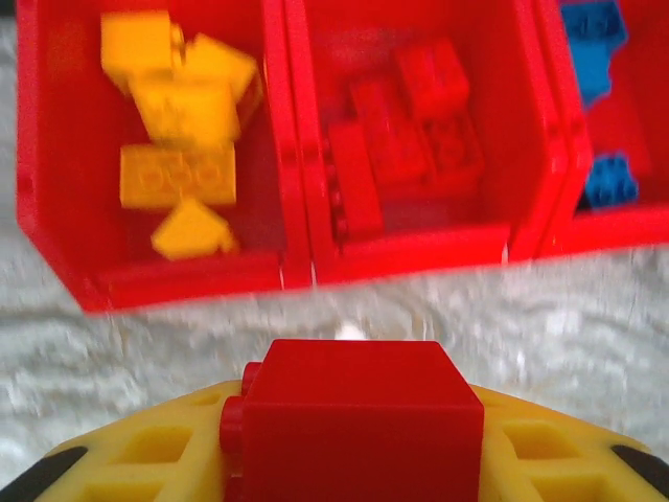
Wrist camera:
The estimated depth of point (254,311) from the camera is 24.6 centimeters.
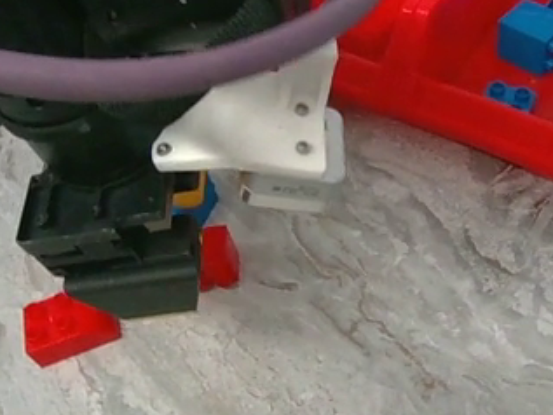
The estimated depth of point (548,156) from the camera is 37.1 centimeters.
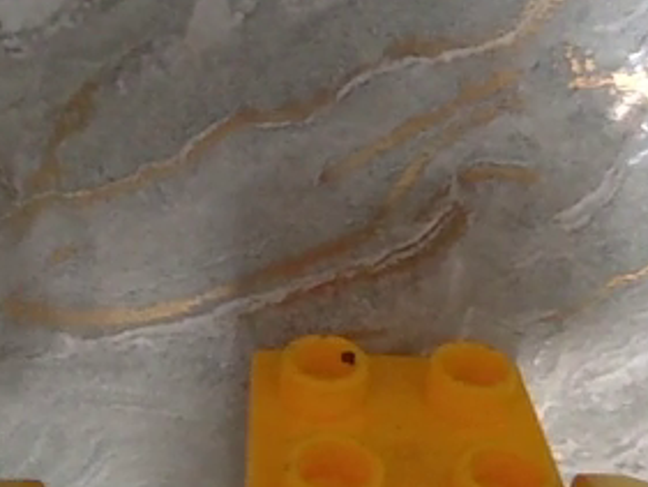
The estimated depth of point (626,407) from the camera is 11.4 centimeters.
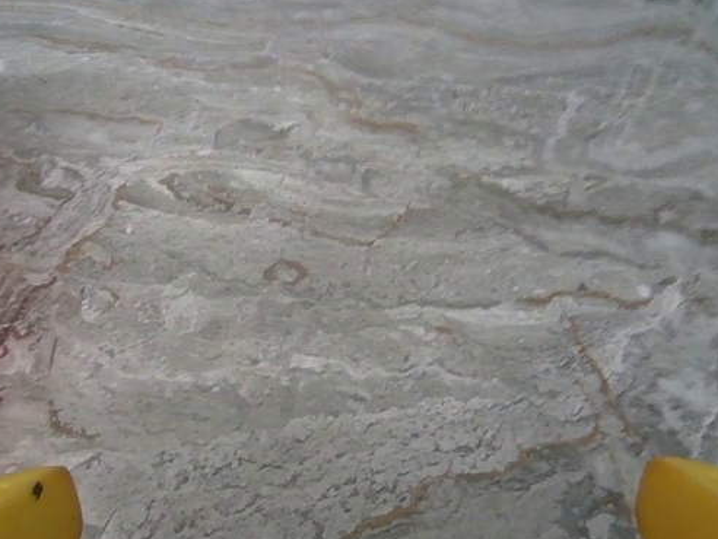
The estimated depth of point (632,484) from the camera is 15.4 centimeters.
